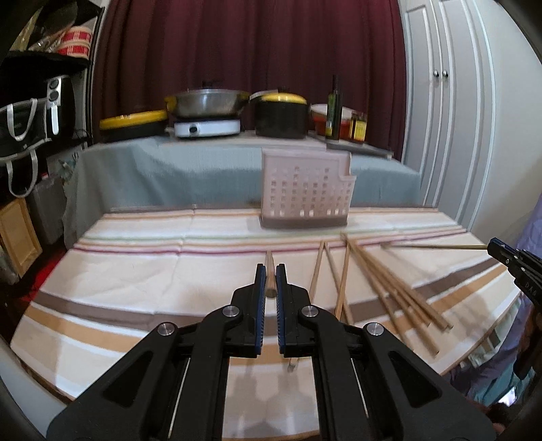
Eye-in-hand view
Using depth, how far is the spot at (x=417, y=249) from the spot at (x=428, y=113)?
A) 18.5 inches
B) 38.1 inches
B
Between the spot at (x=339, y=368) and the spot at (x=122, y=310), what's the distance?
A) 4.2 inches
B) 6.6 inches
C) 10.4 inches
C
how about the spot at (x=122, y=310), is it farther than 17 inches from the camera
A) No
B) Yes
A
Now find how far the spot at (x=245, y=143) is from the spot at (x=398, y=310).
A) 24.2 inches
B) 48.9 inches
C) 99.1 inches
A
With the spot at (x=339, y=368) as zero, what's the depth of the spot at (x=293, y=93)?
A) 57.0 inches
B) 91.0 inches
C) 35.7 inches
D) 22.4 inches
C
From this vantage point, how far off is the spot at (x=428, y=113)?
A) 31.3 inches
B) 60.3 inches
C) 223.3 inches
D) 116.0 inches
A
